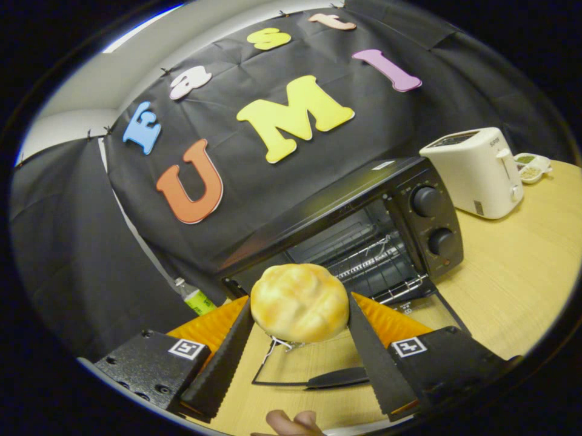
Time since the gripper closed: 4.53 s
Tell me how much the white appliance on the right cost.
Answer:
Can't tell from the photo.
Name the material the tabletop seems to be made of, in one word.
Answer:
Wood
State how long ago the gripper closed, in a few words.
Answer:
4.53 seconds ago
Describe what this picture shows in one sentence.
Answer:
A gripper holds a round, golden-brown bread-like item in front of an open black toaster oven on a table, with colorful letters on a black cloth behind it.
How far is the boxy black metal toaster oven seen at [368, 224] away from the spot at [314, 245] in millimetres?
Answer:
about 133 millimeters
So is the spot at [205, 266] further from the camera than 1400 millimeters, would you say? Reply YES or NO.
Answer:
NO
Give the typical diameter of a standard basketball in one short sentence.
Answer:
A standard basketball is about 24 centimeters in diameter.
